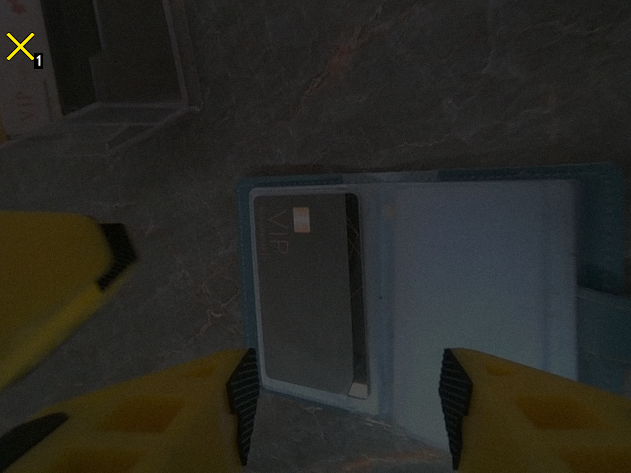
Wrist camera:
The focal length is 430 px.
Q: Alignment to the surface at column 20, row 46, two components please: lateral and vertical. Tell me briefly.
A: Roughly 169 millimetres left and 51 millimetres up.
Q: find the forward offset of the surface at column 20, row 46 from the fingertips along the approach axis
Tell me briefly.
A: 165 millimetres along the approach axis.
